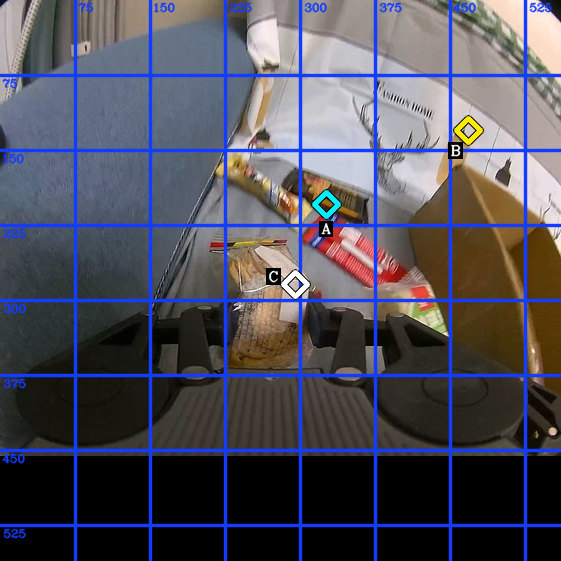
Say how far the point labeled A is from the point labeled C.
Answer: About 0.206 m.
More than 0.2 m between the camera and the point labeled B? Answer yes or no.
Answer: Yes.
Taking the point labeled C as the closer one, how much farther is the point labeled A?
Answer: About 0.189 m.
